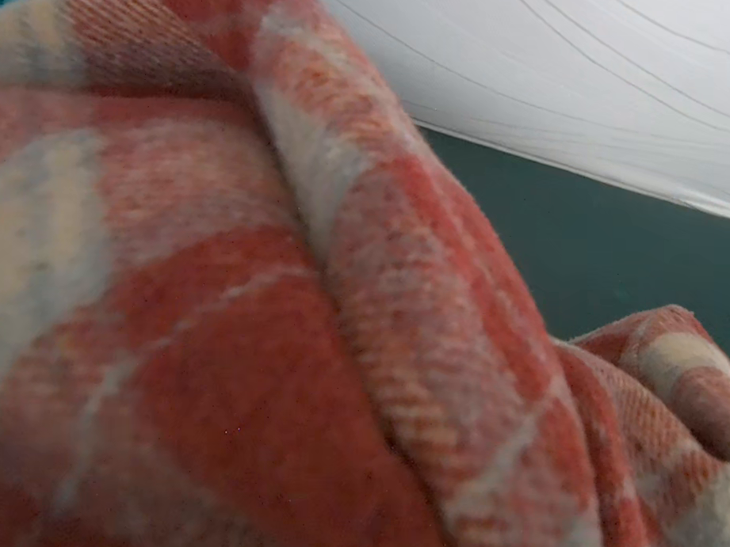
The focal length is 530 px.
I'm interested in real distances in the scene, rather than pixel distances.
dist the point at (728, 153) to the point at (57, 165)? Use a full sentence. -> The straight-line distance between the point at (728, 153) and the point at (57, 165) is 64.4 centimetres.
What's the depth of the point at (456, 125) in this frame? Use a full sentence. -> From the lens, the point at (456, 125) is about 52.8 centimetres away.
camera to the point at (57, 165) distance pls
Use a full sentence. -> The estimated depth of the point at (57, 165) from the camera is 8.3 centimetres.
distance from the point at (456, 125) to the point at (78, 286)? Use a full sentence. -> The Euclidean distance from the point at (456, 125) to the point at (78, 286) measures 49.1 centimetres.
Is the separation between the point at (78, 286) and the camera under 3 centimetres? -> No.
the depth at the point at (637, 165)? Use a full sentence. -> The camera sees the point at (637, 165) at a depth of 55.9 centimetres.
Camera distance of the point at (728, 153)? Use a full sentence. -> The camera is separated from the point at (728, 153) by 52.5 centimetres.
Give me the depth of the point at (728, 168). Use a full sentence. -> From the lens, the point at (728, 168) is about 54.8 centimetres away.
